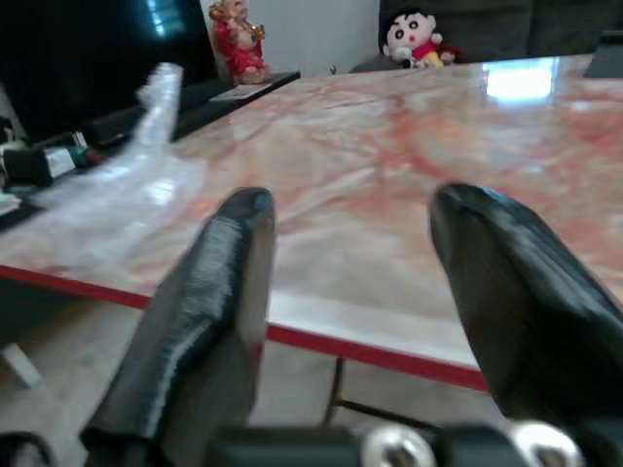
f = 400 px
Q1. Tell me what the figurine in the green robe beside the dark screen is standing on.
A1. The figurine beside the dark screen is dressed in red, not green, and it's on a dark surface.

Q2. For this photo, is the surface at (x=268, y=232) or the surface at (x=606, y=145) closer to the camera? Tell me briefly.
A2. the surface at (x=268, y=232)

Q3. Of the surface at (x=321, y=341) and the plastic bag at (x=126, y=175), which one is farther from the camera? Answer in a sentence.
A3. The plastic bag at (x=126, y=175) is the farther one.

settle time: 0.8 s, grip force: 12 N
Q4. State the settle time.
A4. The settle time is 0.8 s.

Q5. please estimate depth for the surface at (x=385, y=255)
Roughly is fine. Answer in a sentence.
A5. I'd estimate 303mm.

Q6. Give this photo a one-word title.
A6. Tabletop

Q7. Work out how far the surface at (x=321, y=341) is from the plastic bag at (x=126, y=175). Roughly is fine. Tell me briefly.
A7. Estimated: 254mm.

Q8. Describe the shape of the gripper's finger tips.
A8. The finger tips are rounded.

